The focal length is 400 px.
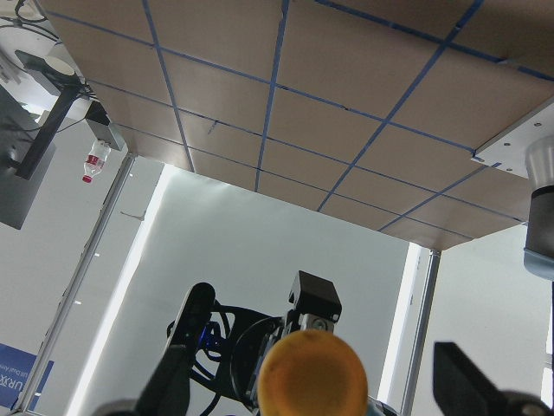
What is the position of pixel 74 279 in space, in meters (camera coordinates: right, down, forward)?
(-0.660, 0.230, 1.297)

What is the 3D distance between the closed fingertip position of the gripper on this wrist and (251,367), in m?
0.159

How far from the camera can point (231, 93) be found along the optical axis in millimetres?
878

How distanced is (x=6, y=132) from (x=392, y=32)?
109.2cm

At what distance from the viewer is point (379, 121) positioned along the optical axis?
815mm

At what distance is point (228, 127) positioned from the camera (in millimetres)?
1040

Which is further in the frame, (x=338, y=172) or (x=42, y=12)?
(x=338, y=172)

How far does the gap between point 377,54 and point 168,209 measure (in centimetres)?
203.8

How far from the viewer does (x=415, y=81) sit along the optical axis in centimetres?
67.2

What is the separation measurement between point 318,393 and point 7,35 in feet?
4.165

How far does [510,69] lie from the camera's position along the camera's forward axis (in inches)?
23.16

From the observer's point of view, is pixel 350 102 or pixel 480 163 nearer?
pixel 350 102

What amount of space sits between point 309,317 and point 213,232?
2.242 meters

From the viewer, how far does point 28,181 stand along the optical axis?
4.262ft

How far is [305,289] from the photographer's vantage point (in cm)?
26.4

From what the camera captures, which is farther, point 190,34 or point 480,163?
point 480,163

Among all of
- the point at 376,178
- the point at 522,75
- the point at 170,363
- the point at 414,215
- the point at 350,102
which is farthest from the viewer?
the point at 414,215

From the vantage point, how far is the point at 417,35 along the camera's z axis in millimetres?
577

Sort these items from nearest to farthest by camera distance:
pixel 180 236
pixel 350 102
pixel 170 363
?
pixel 170 363 → pixel 350 102 → pixel 180 236

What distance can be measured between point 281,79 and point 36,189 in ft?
3.361

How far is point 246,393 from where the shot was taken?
0.297m

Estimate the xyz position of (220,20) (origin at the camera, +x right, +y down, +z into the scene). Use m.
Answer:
(-0.097, -0.312, 0.670)

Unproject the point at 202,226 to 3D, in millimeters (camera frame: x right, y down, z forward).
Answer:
(-468, 113, 2456)

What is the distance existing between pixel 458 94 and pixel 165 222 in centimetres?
207.0

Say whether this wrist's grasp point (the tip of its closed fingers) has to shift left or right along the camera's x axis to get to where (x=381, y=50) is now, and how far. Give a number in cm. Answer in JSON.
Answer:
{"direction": "right", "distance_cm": 14.8}

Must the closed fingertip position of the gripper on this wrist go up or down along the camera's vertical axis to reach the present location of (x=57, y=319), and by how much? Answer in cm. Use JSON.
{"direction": "down", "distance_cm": 29.0}

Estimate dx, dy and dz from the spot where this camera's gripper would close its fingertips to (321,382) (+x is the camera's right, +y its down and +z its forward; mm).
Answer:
(7, 19, 16)
